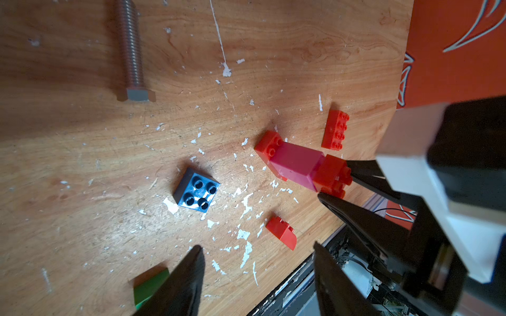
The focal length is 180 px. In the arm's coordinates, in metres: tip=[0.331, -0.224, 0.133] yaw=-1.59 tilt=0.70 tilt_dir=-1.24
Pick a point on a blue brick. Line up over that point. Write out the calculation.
Blue brick: pixel (195, 190)
Where the gripper would land: (192, 190)
Offset right in the picture: about 0.003 m
Offset up in the picture: about -0.002 m
Picture right, in the arm's axes = (cos(yaw), sin(yaw)) = (cos(-1.59), sin(-1.59)) = (-0.019, -1.000)
Picture up, in the arm's axes = (-sin(yaw), cos(yaw)) = (1.000, -0.019)
Move = offset right * picture right + offset up * picture up = 0.003 * (-0.019, -1.000) + (-0.002) * (1.000, -0.019) = (-0.002, -0.003) m
New position = tip + move = (0.331, -0.224) + (-0.002, -0.003) = (0.329, -0.227) m
Distance to move = sqrt((-0.002)^2 + (-0.003)^2) = 0.004 m
Lined up already (within 0.02 m)? 0.004 < 0.02, so yes
